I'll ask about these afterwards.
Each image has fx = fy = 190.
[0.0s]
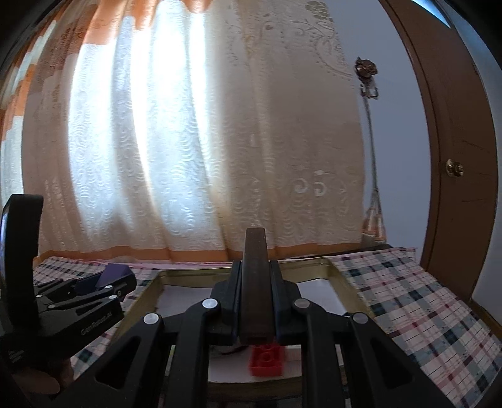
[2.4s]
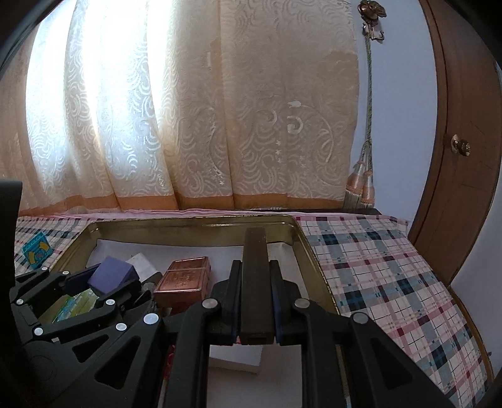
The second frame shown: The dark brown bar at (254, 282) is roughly 15 mm across.
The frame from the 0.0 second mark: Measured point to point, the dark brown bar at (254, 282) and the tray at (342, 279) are 200 mm apart.
